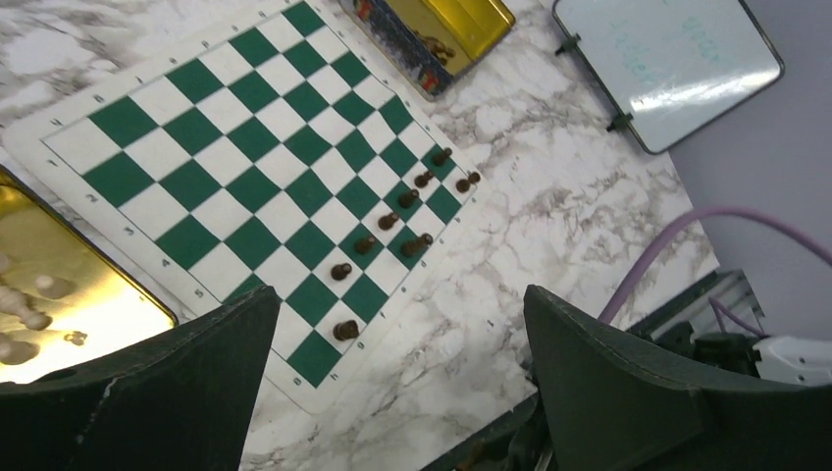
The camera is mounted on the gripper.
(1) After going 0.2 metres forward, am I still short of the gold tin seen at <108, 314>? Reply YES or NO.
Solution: NO
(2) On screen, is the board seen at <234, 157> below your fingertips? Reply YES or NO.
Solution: NO
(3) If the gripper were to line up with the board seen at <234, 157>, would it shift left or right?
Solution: left
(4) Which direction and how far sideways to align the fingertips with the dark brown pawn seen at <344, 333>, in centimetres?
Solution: left by 6 centimetres
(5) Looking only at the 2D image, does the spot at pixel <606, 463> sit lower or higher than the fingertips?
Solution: lower
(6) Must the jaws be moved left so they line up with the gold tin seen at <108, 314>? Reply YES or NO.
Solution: YES
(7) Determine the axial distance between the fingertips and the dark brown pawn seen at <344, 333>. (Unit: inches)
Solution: 4 inches
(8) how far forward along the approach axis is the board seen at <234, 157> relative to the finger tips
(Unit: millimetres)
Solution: 234 millimetres
